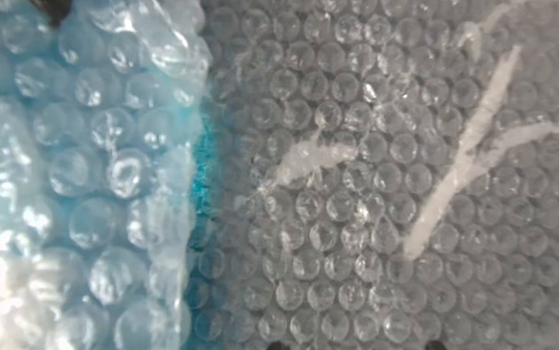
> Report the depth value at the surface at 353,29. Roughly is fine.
I'd say 6 in.
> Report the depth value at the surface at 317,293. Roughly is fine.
I'd say 6 in.
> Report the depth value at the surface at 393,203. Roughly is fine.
I'd say 6 in.
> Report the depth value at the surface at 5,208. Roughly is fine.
I'd say 4 in.
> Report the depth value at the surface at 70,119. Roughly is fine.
I'd say 4 in.
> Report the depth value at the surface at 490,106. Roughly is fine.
I'd say 5 in.
